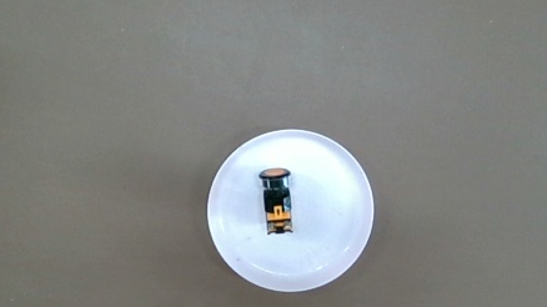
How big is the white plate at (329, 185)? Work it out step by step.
Physical span ≈ 18.6 cm
Opposite edges: (207, 210), (372, 210)
Apparent span = 372 - 207 = 165 px
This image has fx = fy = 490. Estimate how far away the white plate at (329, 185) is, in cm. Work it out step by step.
Distance from the camera = focal length × physical span / apparent span = 490 × 18.6 / 165 = 55.2 cm
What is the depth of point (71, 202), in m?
0.563
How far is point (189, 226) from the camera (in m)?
0.565
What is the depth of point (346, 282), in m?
0.571
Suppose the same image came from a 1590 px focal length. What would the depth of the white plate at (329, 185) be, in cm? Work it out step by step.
Distance from the camera = focal length × physical span / apparent span = 1590 × 18.6 / 165 = 179.2 cm
